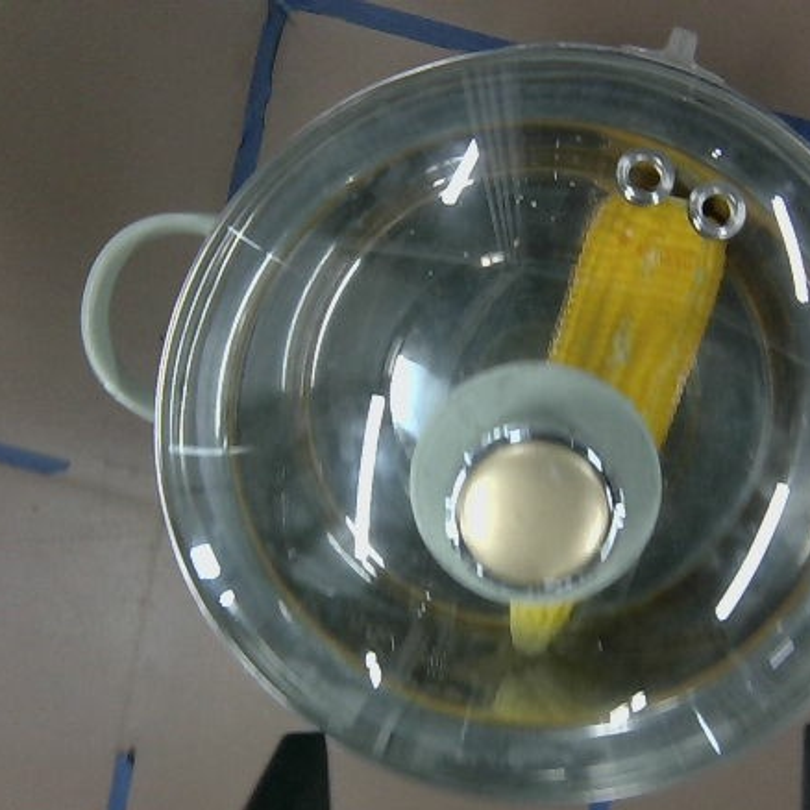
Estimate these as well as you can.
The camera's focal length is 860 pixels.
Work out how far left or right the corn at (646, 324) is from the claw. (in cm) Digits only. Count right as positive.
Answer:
+4.0
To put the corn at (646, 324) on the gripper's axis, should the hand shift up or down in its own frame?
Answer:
up
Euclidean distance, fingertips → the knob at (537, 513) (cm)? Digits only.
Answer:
6.2
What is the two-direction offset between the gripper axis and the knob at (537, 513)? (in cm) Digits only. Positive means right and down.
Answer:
(-0.2, -3.6)
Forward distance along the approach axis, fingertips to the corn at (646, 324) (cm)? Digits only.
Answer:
15.1
